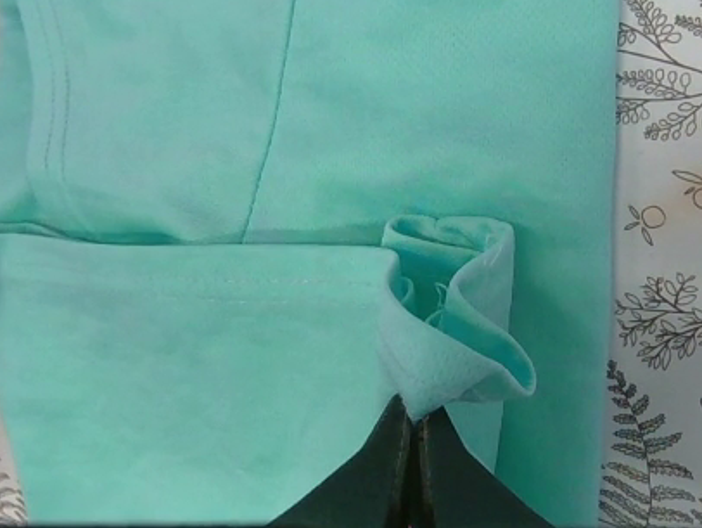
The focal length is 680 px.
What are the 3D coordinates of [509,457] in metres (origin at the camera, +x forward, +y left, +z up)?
(0.176, -0.042, -0.052)

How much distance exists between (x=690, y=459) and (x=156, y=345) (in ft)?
0.526

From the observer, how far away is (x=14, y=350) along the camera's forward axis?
247mm

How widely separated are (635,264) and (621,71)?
48 mm

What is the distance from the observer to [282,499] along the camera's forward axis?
0.665 feet

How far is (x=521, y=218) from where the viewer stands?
0.566 feet

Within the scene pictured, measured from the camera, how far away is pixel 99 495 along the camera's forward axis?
24.2 cm

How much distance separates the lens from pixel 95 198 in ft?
0.786

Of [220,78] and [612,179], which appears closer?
[612,179]

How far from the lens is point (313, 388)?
7.53 inches

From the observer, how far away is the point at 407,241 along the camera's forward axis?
17.6 centimetres

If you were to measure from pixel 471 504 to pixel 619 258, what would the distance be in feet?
0.357

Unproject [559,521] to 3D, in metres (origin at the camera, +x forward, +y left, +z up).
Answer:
(0.176, -0.057, -0.070)

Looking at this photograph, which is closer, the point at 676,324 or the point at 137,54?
the point at 676,324

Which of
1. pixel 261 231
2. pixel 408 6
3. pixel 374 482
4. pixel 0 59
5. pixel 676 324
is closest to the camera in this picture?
pixel 374 482

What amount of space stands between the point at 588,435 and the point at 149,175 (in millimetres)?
158

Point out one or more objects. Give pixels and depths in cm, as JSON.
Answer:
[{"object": "mint cloth", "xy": [448, 331], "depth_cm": 15.6}]

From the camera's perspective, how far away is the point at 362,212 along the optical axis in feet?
0.631
